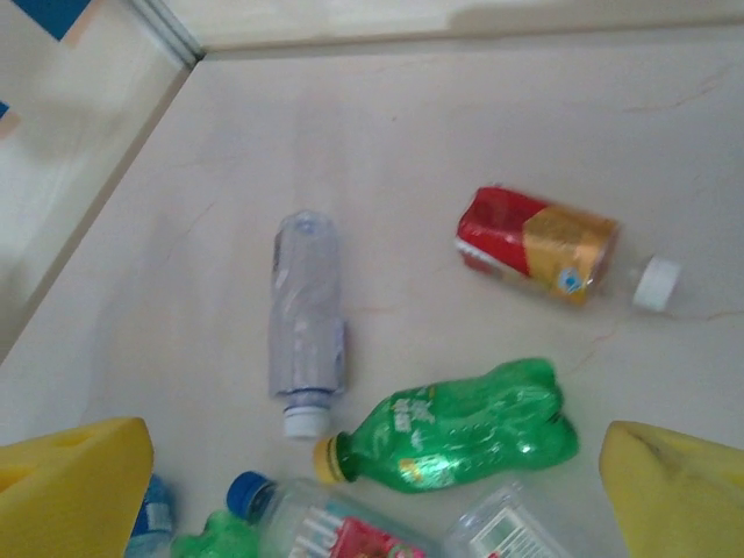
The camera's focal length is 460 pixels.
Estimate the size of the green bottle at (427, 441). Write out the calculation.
Physical size ≈ 15.6 cm
Endpoints: (316, 471), (562, 405)
Apparent size = √((562 - 316)² + (471 - 405)²) = 255 px
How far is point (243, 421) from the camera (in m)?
0.380
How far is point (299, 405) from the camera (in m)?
0.319
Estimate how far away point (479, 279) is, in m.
0.346
